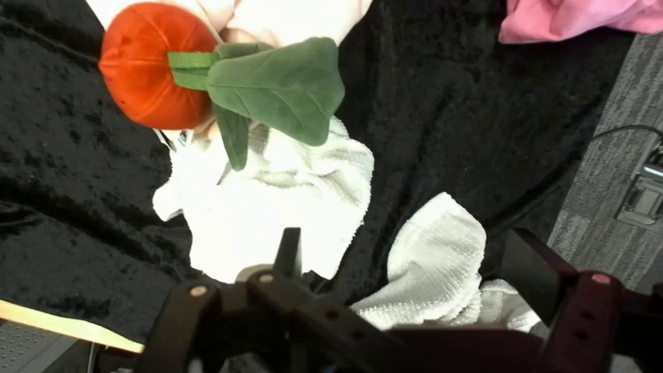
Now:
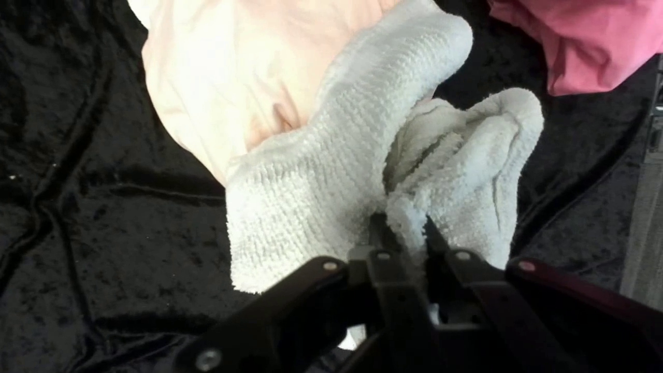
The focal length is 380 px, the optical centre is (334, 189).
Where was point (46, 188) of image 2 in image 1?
out of view
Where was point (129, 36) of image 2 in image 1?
out of view
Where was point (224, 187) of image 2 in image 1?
hidden
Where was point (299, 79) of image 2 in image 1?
out of view
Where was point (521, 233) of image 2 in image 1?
hidden
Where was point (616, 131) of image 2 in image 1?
[565, 113]
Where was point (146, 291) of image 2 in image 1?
[11, 155]
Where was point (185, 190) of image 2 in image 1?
[76, 47]
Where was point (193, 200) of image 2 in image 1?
[83, 62]
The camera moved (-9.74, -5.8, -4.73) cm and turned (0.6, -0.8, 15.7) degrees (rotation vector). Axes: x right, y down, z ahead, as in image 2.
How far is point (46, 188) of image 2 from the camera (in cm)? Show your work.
Match in image 1: out of view, so can't triangulate
Depth by eye ≈ 39.3 cm
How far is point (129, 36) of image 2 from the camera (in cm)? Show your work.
Match in image 1: out of view, so can't triangulate
Depth by eye ≈ 35.5 cm
